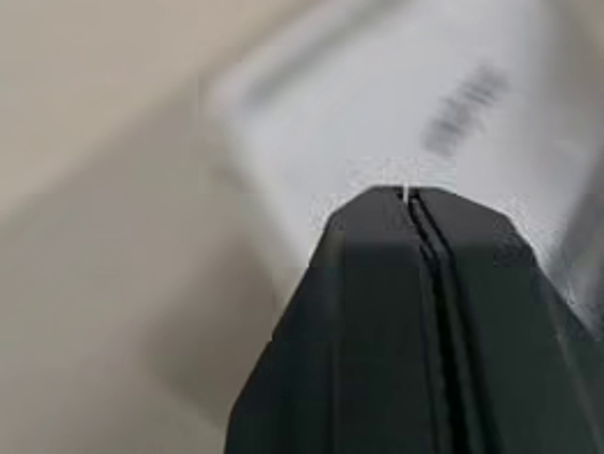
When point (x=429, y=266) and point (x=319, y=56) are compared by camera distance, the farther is point (x=319, y=56).
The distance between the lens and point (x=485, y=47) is 238mm.
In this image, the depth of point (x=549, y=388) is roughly 64mm.
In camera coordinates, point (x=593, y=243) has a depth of 258mm.
